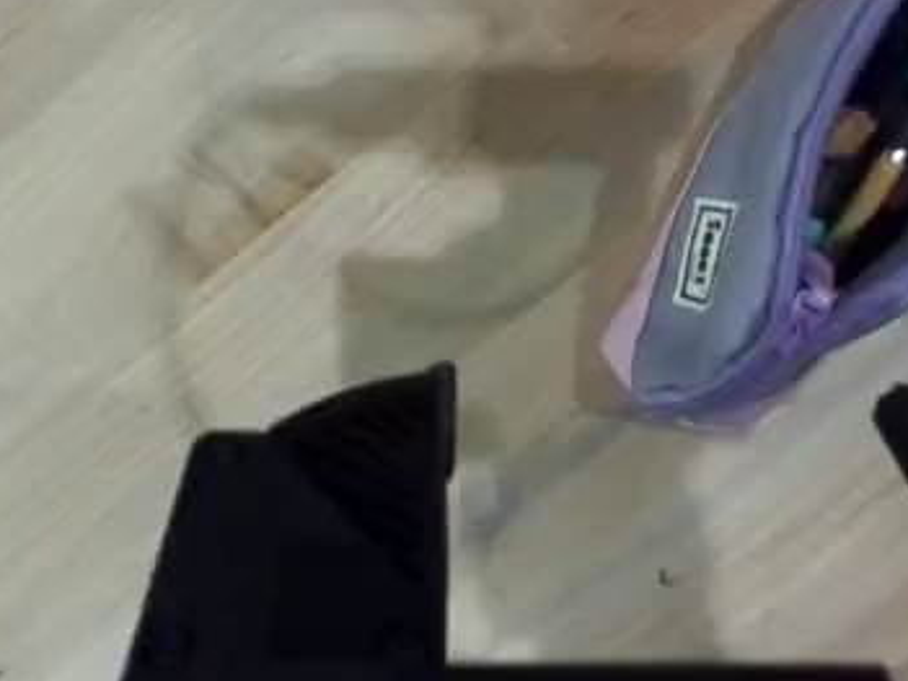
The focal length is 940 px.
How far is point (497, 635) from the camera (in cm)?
41.3
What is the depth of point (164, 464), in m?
0.399
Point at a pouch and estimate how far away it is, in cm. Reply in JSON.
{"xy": [738, 312], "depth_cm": 32.0}
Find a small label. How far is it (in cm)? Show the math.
Position in the image: (715, 211)
Edges: (691, 306), (717, 200)
Apparent size = sqrt((717 - 691)^2 + (306 - 200)^2) = 109 px
True size: about 3.8 cm
Depth = focal length * true size / apparent size = 940 * 3.8 / 109 = 32.8 cm
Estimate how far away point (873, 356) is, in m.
0.401
